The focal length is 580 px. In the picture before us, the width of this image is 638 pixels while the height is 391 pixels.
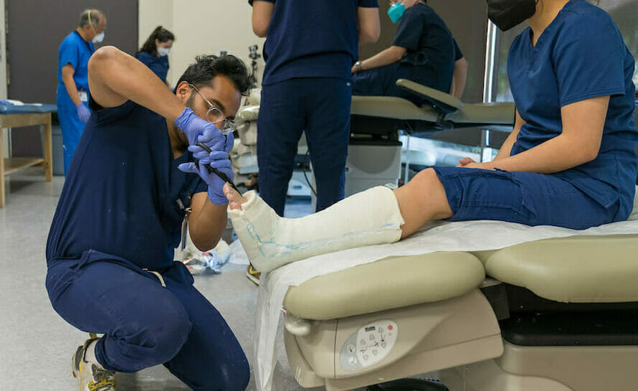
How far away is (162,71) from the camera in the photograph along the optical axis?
462 cm

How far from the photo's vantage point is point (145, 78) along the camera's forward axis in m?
1.17

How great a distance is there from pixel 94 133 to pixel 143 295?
396mm

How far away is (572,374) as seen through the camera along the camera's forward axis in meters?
1.07

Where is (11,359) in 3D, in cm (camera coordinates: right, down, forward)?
(-84, 45, 155)

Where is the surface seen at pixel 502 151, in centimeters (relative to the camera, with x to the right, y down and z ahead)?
(50, -12, 163)

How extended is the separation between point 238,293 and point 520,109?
1.24 m

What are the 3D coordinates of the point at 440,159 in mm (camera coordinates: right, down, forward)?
(1158, -347, 5616)

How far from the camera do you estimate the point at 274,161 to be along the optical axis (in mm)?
2065

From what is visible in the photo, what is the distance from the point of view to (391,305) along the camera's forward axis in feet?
3.24

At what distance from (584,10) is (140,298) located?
44.7 inches

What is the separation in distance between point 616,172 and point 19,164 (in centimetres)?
415

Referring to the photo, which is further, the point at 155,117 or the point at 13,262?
the point at 13,262

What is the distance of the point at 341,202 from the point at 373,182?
1573 mm

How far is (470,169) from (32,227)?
2661 mm

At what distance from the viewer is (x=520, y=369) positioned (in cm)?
105

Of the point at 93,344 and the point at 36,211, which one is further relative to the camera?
the point at 36,211

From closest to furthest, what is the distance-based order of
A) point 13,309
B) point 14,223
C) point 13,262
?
point 13,309 → point 13,262 → point 14,223

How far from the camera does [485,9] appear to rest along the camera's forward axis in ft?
14.9

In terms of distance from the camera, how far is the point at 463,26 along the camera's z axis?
16.0 ft

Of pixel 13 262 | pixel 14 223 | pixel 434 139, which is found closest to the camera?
pixel 13 262

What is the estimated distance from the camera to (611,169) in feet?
4.25

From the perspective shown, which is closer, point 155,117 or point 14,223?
point 155,117
